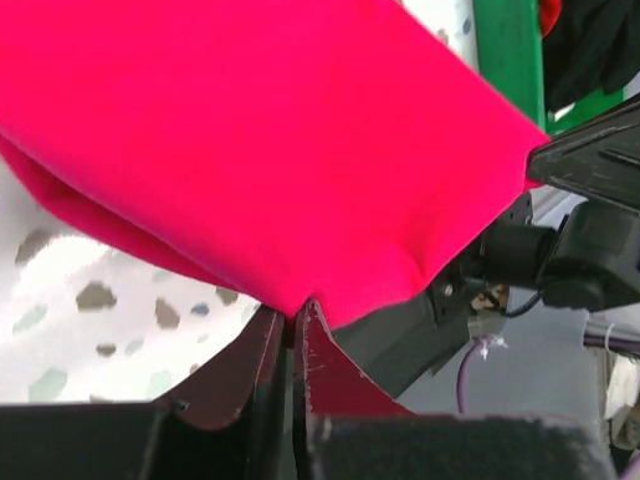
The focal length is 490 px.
Q1. Say the depth of the spot at pixel (426, 229). No need to be exact.
A1. About 21cm from the camera.

Q2. Of the two, the spot at pixel (93, 113) and the spot at pixel (214, 311), which is closest to the camera?
A2. The spot at pixel (93, 113) is nearer.

Q3. Which one is more distant from the lens: the spot at pixel (37, 379) or the spot at pixel (538, 332)?
A3. I think the spot at pixel (538, 332).

Q4. Please report the distance between the lens and the spot at pixel (231, 382). No need to be exact.
A4. Roughly 8cm.

Q5. What distance is there between the spot at pixel (37, 379) and the spot at pixel (93, 113)? No need to be exact.
A5. That's roughly 13cm.

Q6. For this image, is the spot at pixel (433, 461) less than 2cm away from the camera?
A6. No

